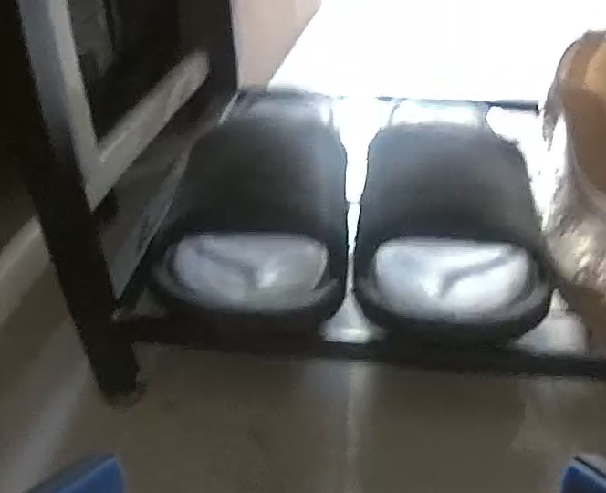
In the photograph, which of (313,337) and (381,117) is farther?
(381,117)

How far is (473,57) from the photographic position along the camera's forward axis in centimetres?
80.7

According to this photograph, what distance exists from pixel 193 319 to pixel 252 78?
41.0 cm

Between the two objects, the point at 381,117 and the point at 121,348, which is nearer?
the point at 121,348

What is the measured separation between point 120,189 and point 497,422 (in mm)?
381

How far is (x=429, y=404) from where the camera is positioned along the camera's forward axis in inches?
14.60

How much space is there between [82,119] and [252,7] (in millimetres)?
294

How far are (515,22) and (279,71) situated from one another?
38.4 centimetres

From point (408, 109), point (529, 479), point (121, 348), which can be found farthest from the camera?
point (408, 109)

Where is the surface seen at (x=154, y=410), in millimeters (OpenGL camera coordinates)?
(-88, -95, -382)

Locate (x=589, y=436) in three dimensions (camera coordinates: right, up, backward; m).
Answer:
(0.158, -0.104, -0.341)

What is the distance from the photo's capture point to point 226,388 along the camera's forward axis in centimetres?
39.4

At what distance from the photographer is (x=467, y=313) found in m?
0.337

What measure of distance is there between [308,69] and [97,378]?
0.517 metres

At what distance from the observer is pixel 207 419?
37.6cm

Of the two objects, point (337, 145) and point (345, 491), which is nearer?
point (345, 491)

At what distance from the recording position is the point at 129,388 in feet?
1.273

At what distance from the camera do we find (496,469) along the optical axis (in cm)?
33.1

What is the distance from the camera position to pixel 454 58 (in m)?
0.804

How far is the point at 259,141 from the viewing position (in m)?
0.406

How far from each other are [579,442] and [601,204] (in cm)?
13.8

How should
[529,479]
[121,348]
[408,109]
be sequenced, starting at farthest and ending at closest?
[408,109] > [121,348] > [529,479]

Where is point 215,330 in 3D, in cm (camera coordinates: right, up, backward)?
(-4.6, -4.3, -35.2)
